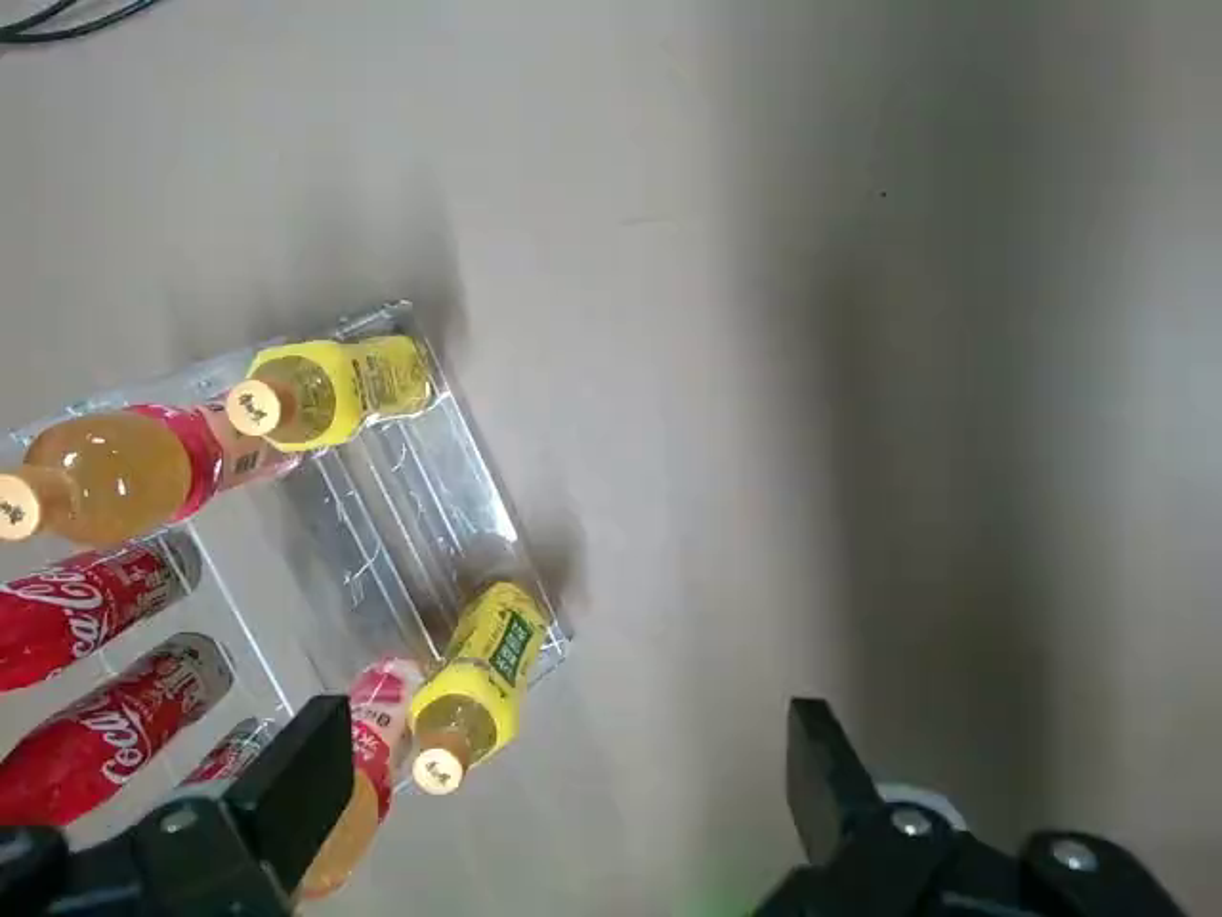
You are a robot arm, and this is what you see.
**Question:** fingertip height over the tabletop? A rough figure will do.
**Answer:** The tips are 44 cm up.

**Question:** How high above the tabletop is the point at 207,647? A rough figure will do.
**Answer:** It's 17 cm up.

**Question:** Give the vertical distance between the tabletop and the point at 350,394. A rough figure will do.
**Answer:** Its height is 17 cm.

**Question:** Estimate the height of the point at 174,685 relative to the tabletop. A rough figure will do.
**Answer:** It's 20 cm up.

